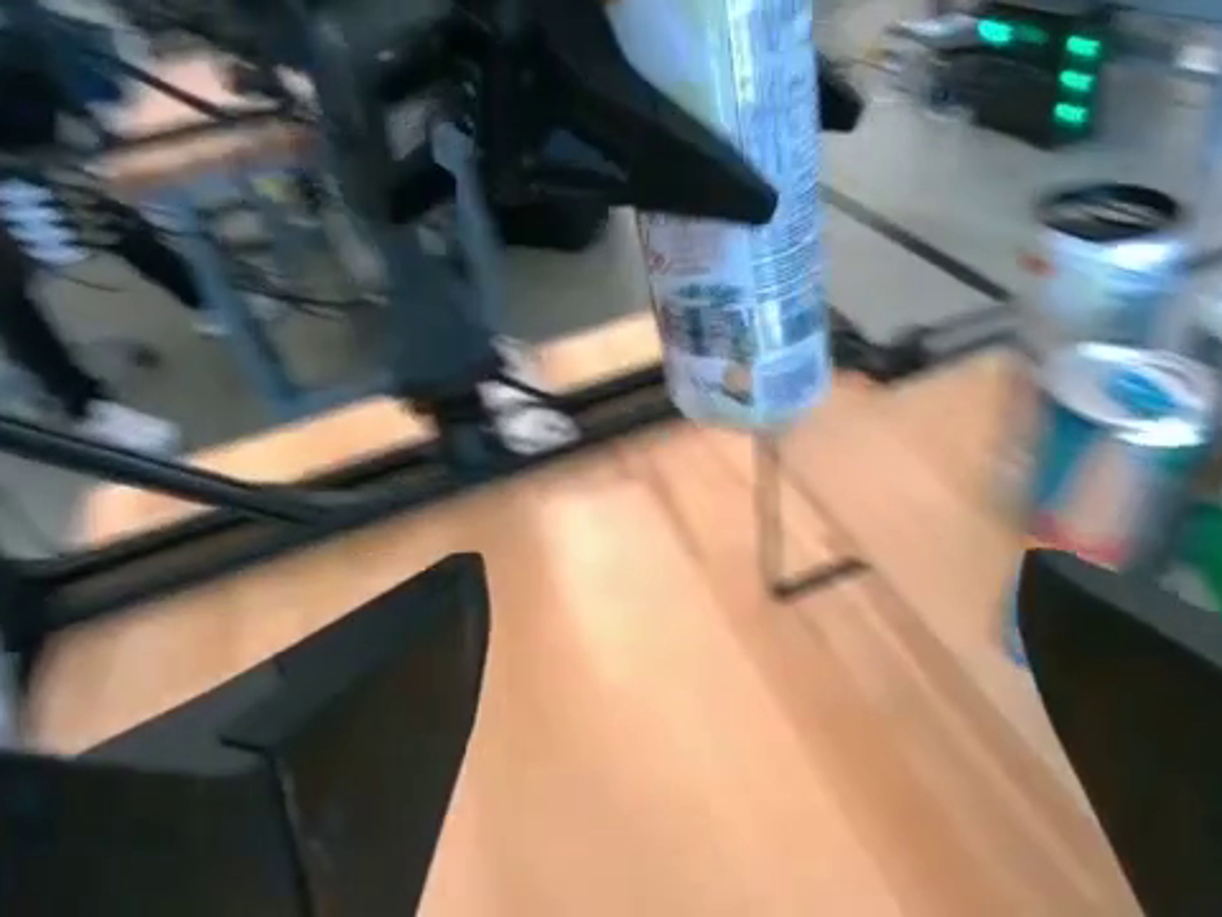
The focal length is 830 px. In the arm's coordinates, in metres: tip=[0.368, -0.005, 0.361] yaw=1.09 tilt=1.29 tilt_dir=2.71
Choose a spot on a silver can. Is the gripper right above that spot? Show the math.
Silver can: pixel (747, 314)
Going straight down, the gripper lands: below the image
Offset right in the image ~ 0.007 m
Offset up in the image ~ 0.160 m
Image right, in the arm's axes = (cos(yaw), sin(yaw)) = (cos(1.09), sin(1.09)) = (0.462, 0.887)
Image up, in the arm's axes = (-sin(yaw), cos(yaw)) = (-0.887, 0.462)
Move = offset right * image right + offset up * image up = 0.007 * (0.462, 0.887) + 0.160 * (-0.887, 0.462) = (-0.139, 0.080) m
Goal = tip + move = (0.368, -0.005) + (-0.139, 0.080) = (0.229, 0.075) m
Length of the move = sqrt((-0.139)**2 + 0.080**2) = 0.160 m
Lined up (within 0.02 m)? 0.160 >= 0.02, so no
